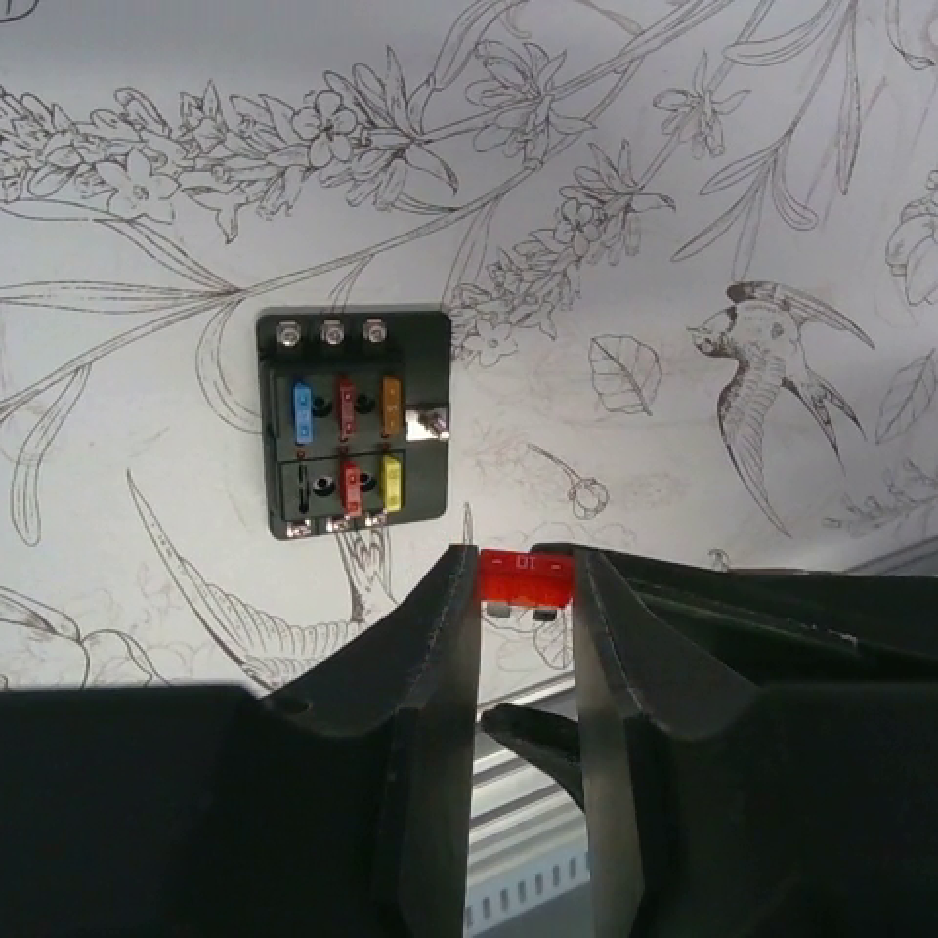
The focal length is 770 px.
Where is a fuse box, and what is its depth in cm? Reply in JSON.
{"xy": [346, 423], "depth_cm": 26.2}
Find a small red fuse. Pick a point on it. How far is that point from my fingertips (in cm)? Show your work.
Where the fingertips would meet: pixel (504, 564), depth ≈ 15.0 cm
Small red fuse: pixel (528, 575), depth ≈ 14.9 cm
Ahead = object depth − fingertip depth = 14.9 − 15.0 = -0.1 cm
Right of the fingertips ≈ 0.5 cm
Down from the fingertips ≈ 0.2 cm
Total distance = √(ahead² + right² + down²) = √((-0.1)² + 0.5² + 0.2²) = 0.5 cm
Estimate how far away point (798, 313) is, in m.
0.373
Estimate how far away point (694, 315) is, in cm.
34.6
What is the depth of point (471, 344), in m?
0.302
